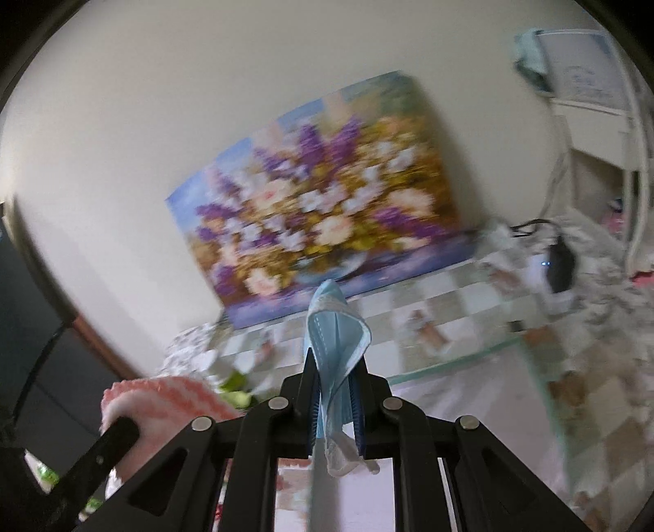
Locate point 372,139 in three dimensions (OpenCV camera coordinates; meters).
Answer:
(0.074, -0.265, 0.389)

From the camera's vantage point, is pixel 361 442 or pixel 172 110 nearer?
pixel 361 442

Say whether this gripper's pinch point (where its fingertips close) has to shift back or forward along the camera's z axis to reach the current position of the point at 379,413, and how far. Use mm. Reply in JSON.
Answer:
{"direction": "back", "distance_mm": 55}

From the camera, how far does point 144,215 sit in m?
0.57

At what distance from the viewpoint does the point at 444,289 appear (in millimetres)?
420

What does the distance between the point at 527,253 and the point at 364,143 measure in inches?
14.64

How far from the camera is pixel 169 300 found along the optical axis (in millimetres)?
751

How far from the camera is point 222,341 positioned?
627 millimetres

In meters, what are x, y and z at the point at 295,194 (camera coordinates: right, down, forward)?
(-0.069, -0.180, 0.458)

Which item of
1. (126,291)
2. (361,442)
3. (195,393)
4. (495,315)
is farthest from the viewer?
(126,291)

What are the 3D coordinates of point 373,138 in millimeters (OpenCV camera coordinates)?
(75, -267, 387)

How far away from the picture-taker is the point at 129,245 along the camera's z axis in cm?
63.5

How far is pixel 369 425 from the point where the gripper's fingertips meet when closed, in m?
0.06

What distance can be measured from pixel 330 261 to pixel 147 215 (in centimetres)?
56.1

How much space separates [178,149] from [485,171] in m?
0.71

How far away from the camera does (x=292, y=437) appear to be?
6.6 cm

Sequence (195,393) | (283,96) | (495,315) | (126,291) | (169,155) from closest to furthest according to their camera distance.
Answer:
(195,393)
(495,315)
(283,96)
(169,155)
(126,291)

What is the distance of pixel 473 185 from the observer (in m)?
0.45

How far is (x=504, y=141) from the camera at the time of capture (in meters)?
0.37

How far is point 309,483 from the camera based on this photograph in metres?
0.26

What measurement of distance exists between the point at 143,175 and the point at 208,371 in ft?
1.82

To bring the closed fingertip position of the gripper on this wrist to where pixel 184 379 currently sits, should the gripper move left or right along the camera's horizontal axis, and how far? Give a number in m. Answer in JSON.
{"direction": "left", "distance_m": 0.105}

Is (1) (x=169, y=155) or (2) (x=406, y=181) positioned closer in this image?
(2) (x=406, y=181)

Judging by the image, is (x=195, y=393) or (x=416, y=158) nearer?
(x=195, y=393)

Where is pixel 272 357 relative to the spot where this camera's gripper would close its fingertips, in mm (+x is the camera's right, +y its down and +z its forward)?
(-123, 104, 363)

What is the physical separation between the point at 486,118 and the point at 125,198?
962 mm

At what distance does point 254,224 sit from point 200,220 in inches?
5.81
